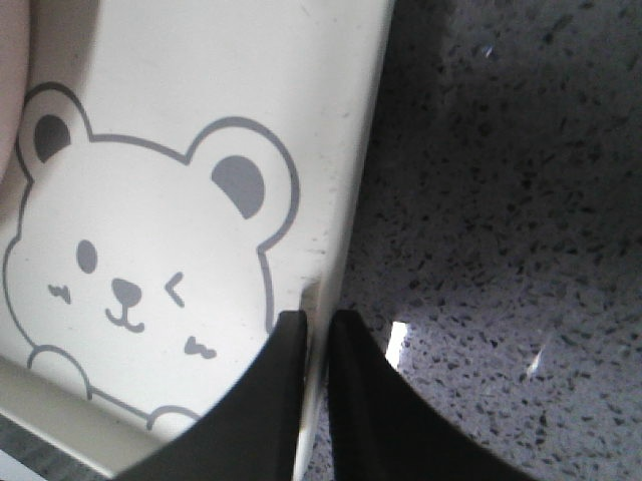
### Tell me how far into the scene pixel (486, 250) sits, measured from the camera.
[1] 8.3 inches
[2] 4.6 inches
[2]

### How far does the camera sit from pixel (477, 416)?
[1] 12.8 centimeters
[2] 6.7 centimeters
[1]

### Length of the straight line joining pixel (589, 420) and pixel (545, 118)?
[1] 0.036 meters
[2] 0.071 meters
[2]

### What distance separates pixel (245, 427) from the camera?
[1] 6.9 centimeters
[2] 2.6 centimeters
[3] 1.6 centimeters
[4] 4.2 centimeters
[1]

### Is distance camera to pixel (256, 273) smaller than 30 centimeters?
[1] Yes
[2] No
[1]

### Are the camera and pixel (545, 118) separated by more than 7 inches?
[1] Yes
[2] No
[2]

